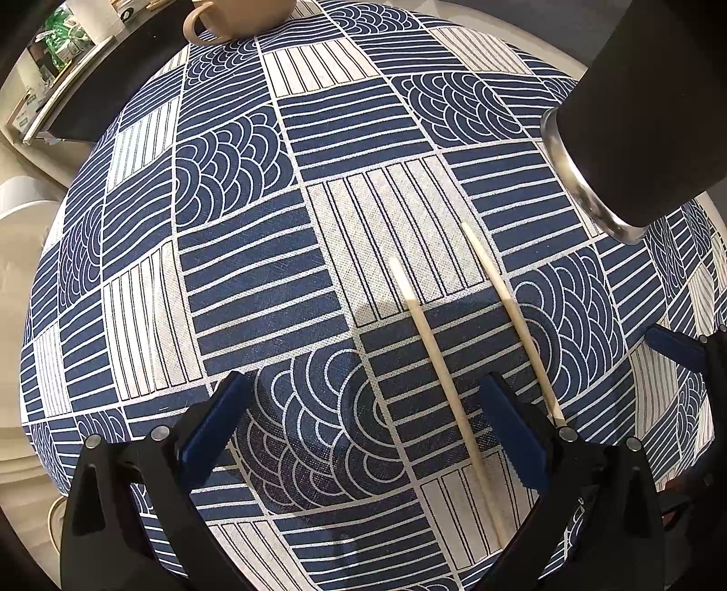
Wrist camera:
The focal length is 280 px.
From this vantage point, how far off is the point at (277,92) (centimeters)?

Roughly 14.3 cm from the viewpoint.

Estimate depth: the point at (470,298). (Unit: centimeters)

It's roughly 11.9 cm from the lens.

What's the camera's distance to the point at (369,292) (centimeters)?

Estimated at 11.9 cm.

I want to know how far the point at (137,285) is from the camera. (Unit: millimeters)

Its depth is about 121 mm.

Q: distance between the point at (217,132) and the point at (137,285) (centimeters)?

Looks like 10.5 cm.

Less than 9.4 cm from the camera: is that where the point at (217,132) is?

no

